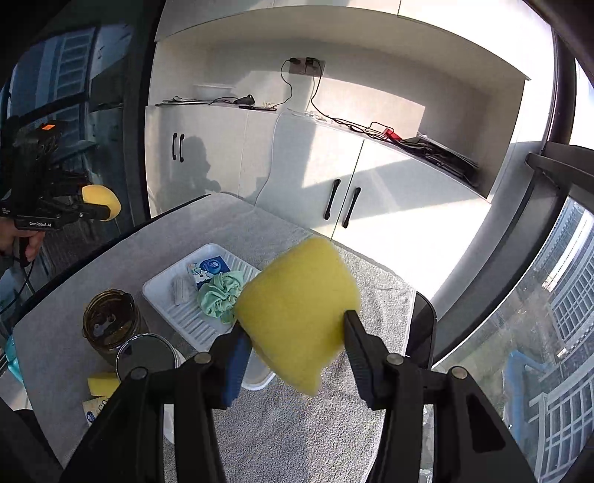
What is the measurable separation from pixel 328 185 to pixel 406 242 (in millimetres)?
280

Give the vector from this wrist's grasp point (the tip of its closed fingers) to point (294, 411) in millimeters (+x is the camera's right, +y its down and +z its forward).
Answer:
(-6, 185, 144)

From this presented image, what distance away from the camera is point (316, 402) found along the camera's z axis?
0.952ft

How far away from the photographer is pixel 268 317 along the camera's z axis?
9.9cm

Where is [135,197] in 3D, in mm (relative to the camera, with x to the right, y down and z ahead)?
(-1029, -379, 1141)

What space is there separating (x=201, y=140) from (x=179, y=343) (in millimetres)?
779

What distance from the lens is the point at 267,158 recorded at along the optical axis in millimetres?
678

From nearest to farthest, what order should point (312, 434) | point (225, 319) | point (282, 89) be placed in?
point (312, 434)
point (225, 319)
point (282, 89)

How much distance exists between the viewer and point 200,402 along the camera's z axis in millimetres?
55

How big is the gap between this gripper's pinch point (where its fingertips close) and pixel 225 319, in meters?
0.28

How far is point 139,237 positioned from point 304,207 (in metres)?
0.49

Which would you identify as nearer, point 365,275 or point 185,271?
point 185,271

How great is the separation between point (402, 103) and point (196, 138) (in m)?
0.86

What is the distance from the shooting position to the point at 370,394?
6.6 centimetres

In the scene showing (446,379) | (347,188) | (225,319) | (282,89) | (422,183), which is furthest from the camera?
(282,89)

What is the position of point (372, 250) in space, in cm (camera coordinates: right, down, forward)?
(22.5, -2.2, 66.4)

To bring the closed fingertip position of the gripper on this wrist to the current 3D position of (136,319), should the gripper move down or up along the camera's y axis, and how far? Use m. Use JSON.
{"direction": "down", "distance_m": 0.039}

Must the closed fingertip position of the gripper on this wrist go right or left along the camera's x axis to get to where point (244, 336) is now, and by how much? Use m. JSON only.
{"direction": "left", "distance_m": 0.025}

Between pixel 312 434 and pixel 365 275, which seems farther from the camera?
pixel 365 275

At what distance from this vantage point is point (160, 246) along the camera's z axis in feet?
1.54

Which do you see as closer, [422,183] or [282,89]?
[422,183]

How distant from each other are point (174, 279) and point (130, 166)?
112.5cm

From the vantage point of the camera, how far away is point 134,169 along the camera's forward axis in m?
1.03

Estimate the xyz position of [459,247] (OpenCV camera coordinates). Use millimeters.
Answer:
(450, -28, 520)

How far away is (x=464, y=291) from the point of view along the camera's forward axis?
1.754 ft

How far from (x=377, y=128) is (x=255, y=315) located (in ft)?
3.22

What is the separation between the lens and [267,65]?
84.9 cm
